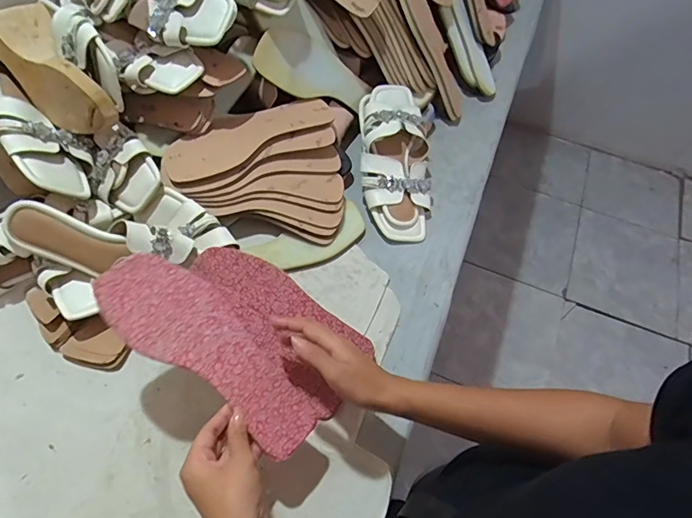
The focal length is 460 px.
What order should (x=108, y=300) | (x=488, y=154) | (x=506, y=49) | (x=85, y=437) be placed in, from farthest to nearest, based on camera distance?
1. (x=506, y=49)
2. (x=488, y=154)
3. (x=85, y=437)
4. (x=108, y=300)

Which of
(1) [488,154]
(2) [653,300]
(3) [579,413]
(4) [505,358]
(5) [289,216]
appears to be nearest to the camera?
(3) [579,413]

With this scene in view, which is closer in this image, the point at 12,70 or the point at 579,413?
the point at 579,413

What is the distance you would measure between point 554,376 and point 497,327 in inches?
8.31

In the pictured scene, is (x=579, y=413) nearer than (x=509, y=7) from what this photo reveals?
Yes

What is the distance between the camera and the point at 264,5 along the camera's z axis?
1.922 ft

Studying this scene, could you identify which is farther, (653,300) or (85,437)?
(653,300)

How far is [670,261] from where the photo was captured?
62.94 inches

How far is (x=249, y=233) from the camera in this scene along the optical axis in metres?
0.645

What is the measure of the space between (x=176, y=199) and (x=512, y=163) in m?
1.477

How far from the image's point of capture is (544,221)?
1674 millimetres

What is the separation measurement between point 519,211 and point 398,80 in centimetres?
110.5

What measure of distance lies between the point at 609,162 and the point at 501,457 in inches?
68.88

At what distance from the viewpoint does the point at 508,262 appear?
156.3cm

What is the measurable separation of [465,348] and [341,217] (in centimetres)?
88.2

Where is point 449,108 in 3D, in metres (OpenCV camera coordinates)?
(0.172, -0.251, 0.766)

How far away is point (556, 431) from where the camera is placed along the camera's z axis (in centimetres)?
37.8

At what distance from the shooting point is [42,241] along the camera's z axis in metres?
0.531

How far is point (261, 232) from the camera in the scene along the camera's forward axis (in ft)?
2.120

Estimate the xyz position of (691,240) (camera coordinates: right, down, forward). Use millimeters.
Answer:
(1251, -68, 1662)

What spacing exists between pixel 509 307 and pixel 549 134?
32.67 inches

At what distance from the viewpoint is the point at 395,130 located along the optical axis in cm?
65.5

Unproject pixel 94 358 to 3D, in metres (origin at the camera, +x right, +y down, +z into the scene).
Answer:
(-0.299, 0.119, 0.547)
